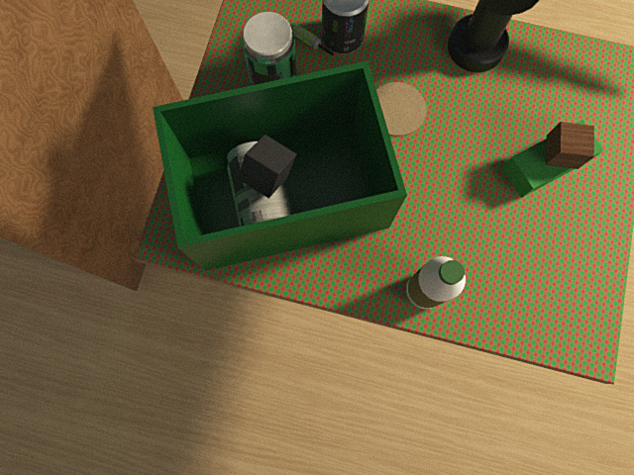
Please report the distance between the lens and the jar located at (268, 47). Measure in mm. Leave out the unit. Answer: 772
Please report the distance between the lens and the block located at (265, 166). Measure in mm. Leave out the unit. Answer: 701
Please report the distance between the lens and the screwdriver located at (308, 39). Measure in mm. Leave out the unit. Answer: 899
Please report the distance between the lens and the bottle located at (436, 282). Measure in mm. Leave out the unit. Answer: 678
